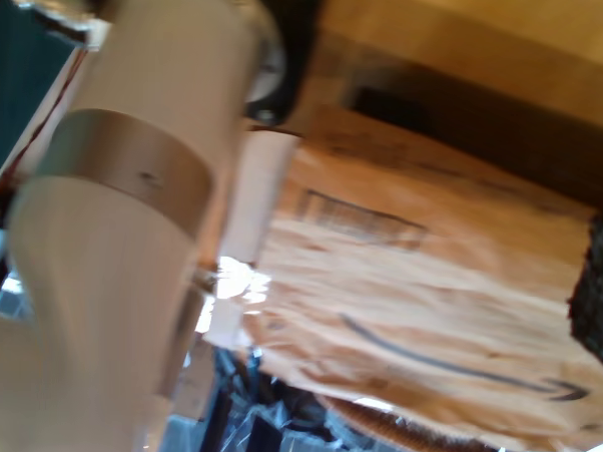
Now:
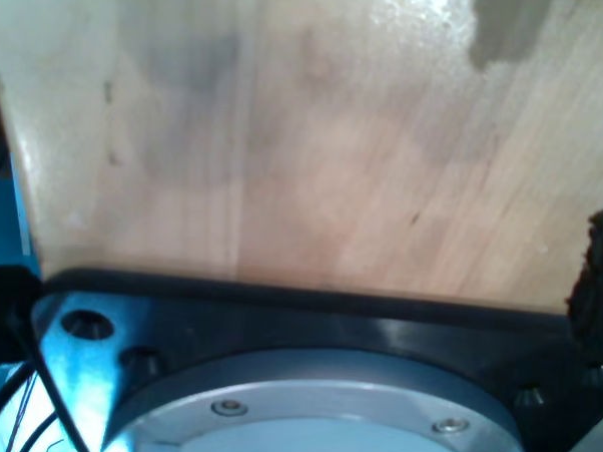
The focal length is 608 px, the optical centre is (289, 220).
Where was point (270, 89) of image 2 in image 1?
out of view
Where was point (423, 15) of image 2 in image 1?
out of view
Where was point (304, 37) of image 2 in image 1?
out of view
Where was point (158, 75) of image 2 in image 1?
out of view
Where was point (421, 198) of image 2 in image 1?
out of view
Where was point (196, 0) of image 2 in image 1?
out of view
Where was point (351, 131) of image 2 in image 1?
out of view
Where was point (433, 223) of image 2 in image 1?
out of view
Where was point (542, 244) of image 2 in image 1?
out of view
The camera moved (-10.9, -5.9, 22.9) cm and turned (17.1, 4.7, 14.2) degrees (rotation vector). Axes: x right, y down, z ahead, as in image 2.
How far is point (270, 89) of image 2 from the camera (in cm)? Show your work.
Match in image 1: out of view, so can't triangulate
Depth by eye ≈ 10.1 cm
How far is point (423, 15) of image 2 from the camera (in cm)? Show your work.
Match in image 1: out of view, so can't triangulate
Depth by eye ≈ 9.2 cm
